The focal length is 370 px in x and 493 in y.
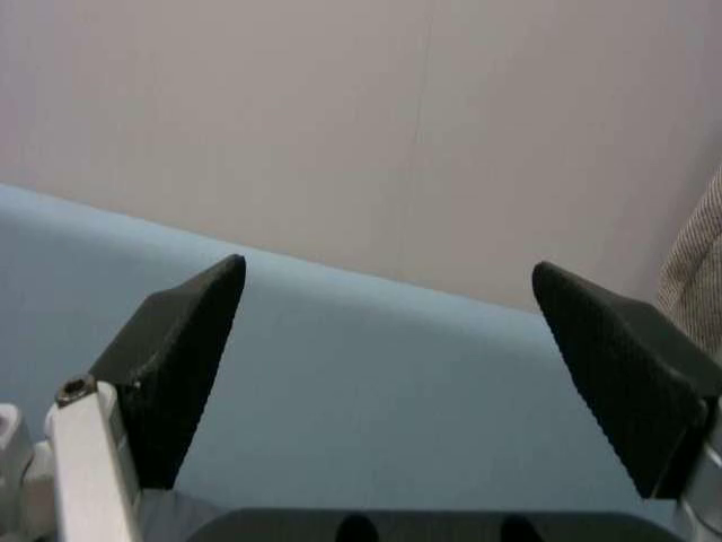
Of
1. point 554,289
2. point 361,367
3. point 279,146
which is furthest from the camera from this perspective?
point 279,146

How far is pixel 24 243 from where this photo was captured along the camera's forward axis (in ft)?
1.18

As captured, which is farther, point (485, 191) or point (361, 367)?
point (485, 191)

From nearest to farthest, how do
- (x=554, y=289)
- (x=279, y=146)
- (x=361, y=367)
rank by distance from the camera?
(x=554, y=289), (x=361, y=367), (x=279, y=146)

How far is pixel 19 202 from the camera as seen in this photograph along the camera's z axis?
37.1 centimetres

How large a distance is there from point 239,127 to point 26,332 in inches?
12.12

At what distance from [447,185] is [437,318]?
0.26 meters

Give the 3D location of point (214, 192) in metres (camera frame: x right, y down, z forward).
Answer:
(-0.208, -0.091, 0.531)

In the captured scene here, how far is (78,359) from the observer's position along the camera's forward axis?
364 millimetres

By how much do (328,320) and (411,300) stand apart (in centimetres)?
7.6

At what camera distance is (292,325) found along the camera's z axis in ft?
1.13

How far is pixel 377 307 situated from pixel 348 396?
0.07 meters

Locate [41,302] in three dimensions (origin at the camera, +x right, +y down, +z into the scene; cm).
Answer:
(-31.5, 1.9, 36.1)

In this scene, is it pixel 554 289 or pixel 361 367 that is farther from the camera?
pixel 361 367

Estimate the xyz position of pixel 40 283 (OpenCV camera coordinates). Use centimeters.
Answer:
(-31.6, 0.5, 36.0)

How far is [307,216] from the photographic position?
0.52 meters

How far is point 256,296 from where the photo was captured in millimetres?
347

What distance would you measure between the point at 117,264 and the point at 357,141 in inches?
12.50

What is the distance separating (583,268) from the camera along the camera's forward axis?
0.52 m

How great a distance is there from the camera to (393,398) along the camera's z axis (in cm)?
34.3

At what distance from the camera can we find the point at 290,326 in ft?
1.14

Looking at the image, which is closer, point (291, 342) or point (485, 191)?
point (291, 342)

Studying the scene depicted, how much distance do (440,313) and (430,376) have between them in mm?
44
